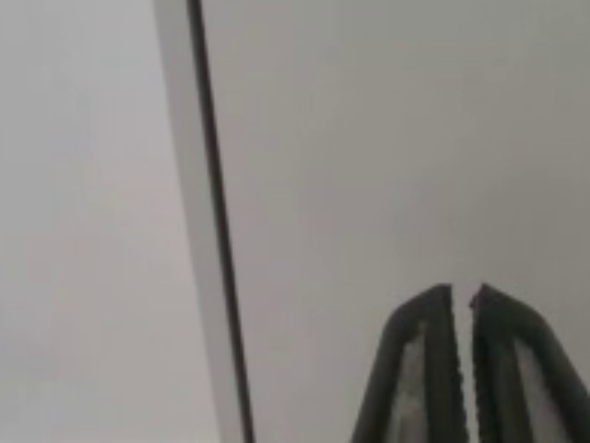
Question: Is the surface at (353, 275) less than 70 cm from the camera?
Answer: Yes.

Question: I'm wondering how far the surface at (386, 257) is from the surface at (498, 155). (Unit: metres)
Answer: 0.043 m.

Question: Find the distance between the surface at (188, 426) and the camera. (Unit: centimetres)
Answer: 66.4 cm.

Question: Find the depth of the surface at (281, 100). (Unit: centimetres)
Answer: 25.4 cm.

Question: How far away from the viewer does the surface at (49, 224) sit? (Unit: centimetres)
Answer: 58.7 cm.

